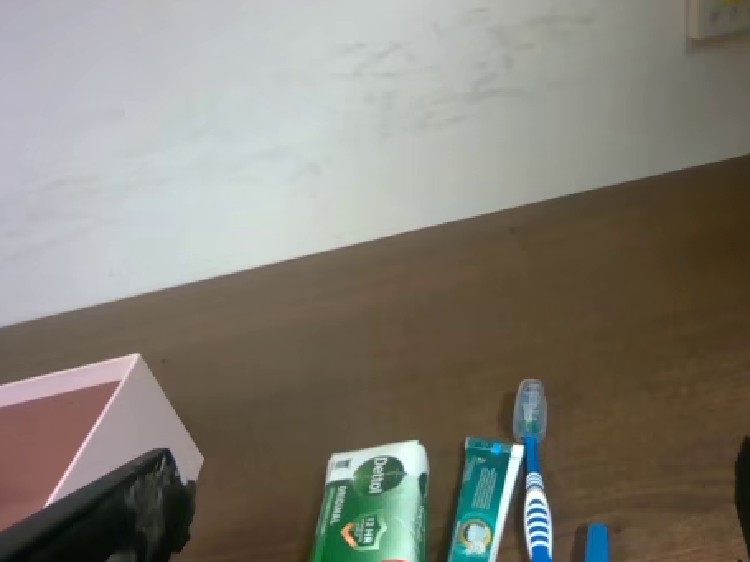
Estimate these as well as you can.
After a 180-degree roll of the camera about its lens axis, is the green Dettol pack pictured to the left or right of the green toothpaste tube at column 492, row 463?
right
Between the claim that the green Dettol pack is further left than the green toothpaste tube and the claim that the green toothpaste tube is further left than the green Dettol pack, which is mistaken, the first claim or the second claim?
the second claim
